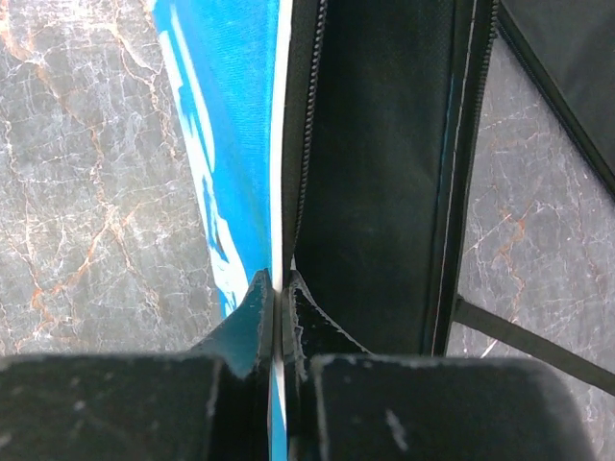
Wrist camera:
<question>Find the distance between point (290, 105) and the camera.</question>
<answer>0.114 metres.</answer>
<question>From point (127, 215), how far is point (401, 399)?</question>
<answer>0.281 metres.</answer>
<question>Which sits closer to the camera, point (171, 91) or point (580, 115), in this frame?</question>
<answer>Point (171, 91).</answer>
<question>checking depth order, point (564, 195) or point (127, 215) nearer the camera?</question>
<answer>Point (127, 215).</answer>
